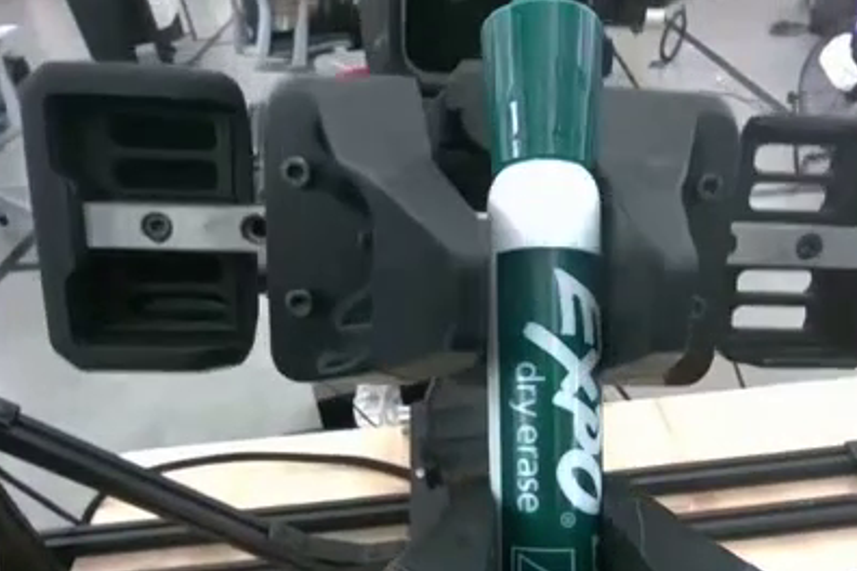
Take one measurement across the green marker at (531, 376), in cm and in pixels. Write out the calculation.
Actual size ≈ 1.4 cm
Opposite edges: (490, 376), (596, 376)
Size in the image = 596 - 490 = 106 px
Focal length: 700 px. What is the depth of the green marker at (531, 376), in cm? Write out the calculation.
Depth = focal length · actual size / size in the image = 700 · 1.4 / 106 = 9.2 cm
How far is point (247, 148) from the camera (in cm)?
15.4
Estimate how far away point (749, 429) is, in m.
0.65
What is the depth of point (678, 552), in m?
0.08
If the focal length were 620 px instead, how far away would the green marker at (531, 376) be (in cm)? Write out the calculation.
Depth = focal length · actual size / size in the image = 620 · 1.4 / 106 = 8.2 cm
